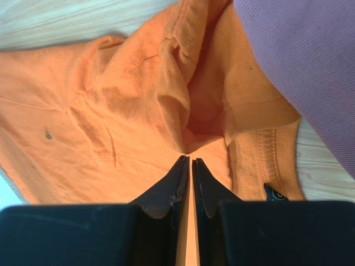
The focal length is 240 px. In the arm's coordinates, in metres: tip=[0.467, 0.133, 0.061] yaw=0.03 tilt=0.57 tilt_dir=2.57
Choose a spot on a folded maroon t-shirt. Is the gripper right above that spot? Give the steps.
Folded maroon t-shirt: at (347, 81)
Where the gripper would land: (201, 144)
Gap right in the picture ~ 0.064 m
Gap up in the picture ~ 0.072 m
Picture right, in the arm's axes = (cos(yaw), sin(yaw)) = (cos(0.03), sin(0.03)) = (1.000, 0.030)
Picture up, in the arm's axes = (-sin(yaw), cos(yaw)) = (-0.030, 1.000)
Move = gap right * picture right + gap up * picture up = 0.064 * (1.000, 0.030) + 0.072 * (-0.030, 1.000) = (0.062, 0.074) m
Goal = tip + move = (0.467, 0.133) + (0.062, 0.074) = (0.529, 0.207) m
Distance to move = sqrt(0.062**2 + 0.074**2) = 0.097 m
Lined up (within 0.02 m)? 0.097 >= 0.02, so no
